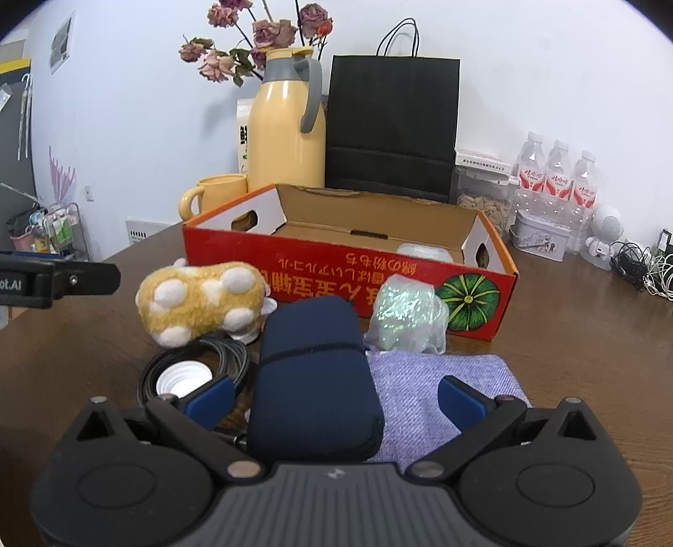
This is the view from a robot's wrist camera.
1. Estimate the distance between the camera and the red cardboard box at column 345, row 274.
Depth: 10.7 inches.
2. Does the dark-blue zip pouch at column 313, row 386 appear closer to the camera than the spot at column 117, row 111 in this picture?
Yes
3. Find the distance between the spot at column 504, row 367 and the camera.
It's 9.0 inches away.
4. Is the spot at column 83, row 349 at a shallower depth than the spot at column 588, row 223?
Yes
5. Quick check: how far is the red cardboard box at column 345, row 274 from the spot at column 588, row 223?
About 22.7 inches apart.
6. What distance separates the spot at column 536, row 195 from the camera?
The spot at column 536, row 195 sits about 19.9 inches away.
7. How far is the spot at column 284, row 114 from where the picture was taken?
Close to 16.9 inches.
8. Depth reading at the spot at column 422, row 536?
Roughly 1.5 inches.
